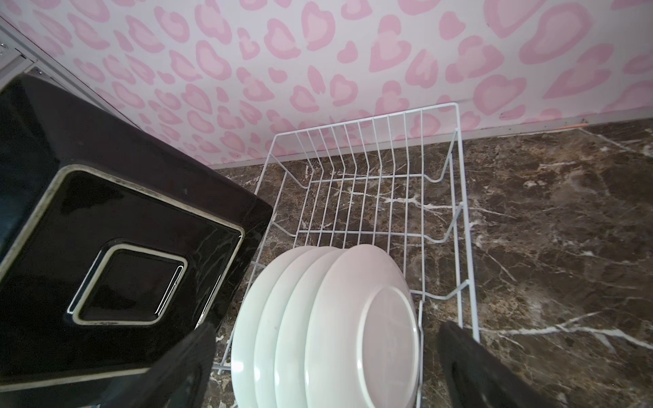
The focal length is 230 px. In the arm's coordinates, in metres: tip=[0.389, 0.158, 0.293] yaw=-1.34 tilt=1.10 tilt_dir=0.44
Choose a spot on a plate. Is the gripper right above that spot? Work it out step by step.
Plate: at (248, 319)
Going straight down, the gripper lands at: (386, 354)
Error right in the image ≈ -0.118 m
Error up in the image ≈ 0.028 m
Image right, in the arm's axes = (cos(yaw), sin(yaw)) = (cos(-1.34), sin(-1.34)) = (0.229, -0.973)
Image up, in the arm's axes = (-sin(yaw), cos(yaw)) = (0.973, 0.229)
Move = error right × image right + error up × image up = -0.118 × (0.229, -0.973) + 0.028 × (0.973, 0.229) = (0.000, 0.121) m
Target = tip + move = (0.389, 0.158) + (0.000, 0.121) = (0.389, 0.279) m
Length of the move = √(0.000² + 0.121²) = 0.121 m
Lined up (within 0.02 m)? 0.121 ≥ 0.02, so no
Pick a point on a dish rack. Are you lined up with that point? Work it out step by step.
Dish rack: at (341, 176)
Going straight down, the gripper lands at: (386, 354)
Error right in the image ≈ -0.068 m
Error up in the image ≈ 0.323 m
Image right, in the arm's axes = (cos(yaw), sin(yaw)) = (cos(-1.34), sin(-1.34)) = (0.229, -0.973)
Image up, in the arm's axes = (-sin(yaw), cos(yaw)) = (0.973, 0.229)
Move = error right × image right + error up × image up = -0.068 × (0.229, -0.973) + 0.323 × (0.973, 0.229) = (0.299, 0.140) m
Target = tip + move = (0.389, 0.158) + (0.299, 0.140) = (0.688, 0.298) m
Length of the move = √(0.299² + 0.140²) = 0.330 m
Lined up (within 0.02 m)? 0.330 ≥ 0.02, so no
